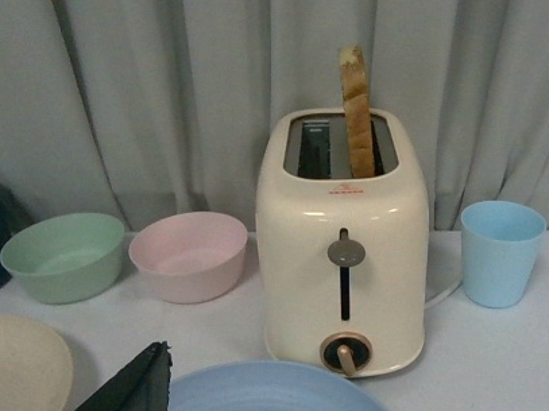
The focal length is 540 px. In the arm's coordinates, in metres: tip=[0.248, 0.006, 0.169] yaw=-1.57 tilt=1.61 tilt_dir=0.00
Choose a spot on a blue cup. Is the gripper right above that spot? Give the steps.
Blue cup: pixel (490, 271)
Where the gripper would land: below the picture
Error right in the picture: about 0.135 m
Error up in the picture: about 0.329 m
Picture right, in the arm's axes = (cos(yaw), sin(yaw)) = (cos(-1.57), sin(-1.57)) = (0.001, -1.000)
Picture up, in the arm's axes = (-sin(yaw), cos(yaw)) = (1.000, 0.001)
Move = error right * picture right + error up * picture up = 0.135 * (0.001, -1.000) + 0.329 * (1.000, 0.001) = (0.329, -0.135) m
Target = tip + move = (0.248, 0.006) + (0.329, -0.135) = (0.577, -0.129) m
Distance to move = sqrt(0.329^2 + (-0.135)^2) = 0.356 m
Lined up (within 0.02 m)? 0.356 >= 0.02, so no
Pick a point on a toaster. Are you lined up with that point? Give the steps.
Toaster: pixel (343, 239)
Where the gripper would land: below the picture
Error right in the picture: about 0.001 m
Error up in the picture: about 0.227 m
Picture right, in the arm's axes = (cos(yaw), sin(yaw)) = (cos(-1.57), sin(-1.57)) = (0.001, -1.000)
Picture up, in the arm's axes = (-sin(yaw), cos(yaw)) = (1.000, 0.001)
Move = error right * picture right + error up * picture up = 0.001 * (0.001, -1.000) + 0.227 * (1.000, 0.001) = (0.227, -0.001) m
Target = tip + move = (0.248, 0.006) + (0.227, -0.001) = (0.475, 0.005) m
Distance to move = sqrt(0.227^2 + (-0.001)^2) = 0.227 m
Lined up (within 0.02 m)? 0.227 >= 0.02, so no
